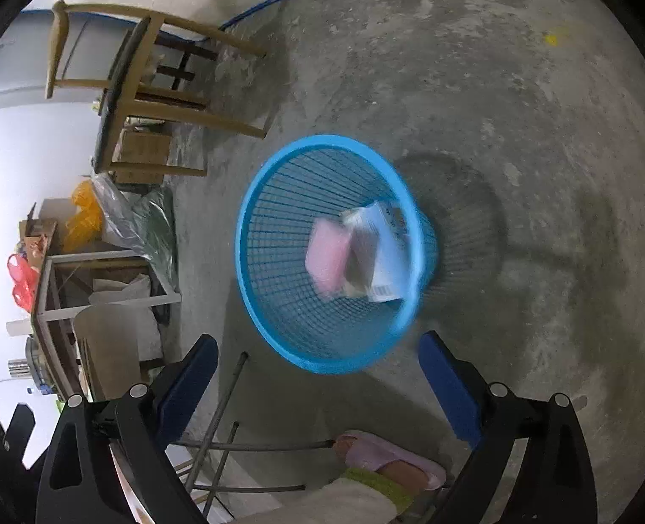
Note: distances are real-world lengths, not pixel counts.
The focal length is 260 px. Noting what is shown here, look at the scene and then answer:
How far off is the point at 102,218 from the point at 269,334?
1.684 metres

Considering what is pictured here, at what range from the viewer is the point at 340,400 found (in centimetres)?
52.4

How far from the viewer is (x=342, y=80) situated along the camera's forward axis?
46.3 centimetres

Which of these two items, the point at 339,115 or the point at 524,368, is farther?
the point at 339,115

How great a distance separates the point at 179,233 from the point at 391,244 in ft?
3.300

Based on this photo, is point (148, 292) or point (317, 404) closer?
point (317, 404)

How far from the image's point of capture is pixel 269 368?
672 mm

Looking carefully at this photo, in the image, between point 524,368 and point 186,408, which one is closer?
point 186,408

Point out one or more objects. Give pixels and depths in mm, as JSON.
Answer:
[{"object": "pink slipper", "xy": [386, 457], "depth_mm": 417}]

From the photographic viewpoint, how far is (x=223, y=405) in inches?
22.87

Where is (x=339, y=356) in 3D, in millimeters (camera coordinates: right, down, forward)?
(18, 102, 269)

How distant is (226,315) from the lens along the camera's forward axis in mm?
797

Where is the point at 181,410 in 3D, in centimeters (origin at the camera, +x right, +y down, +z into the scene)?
(-4.9, 5.2, 7.1)

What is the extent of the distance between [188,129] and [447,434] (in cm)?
137.7

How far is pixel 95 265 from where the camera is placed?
119.3 cm

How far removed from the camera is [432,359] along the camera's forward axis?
97 millimetres

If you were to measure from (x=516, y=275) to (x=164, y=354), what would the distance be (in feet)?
5.899

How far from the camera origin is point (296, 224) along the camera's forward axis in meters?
0.388
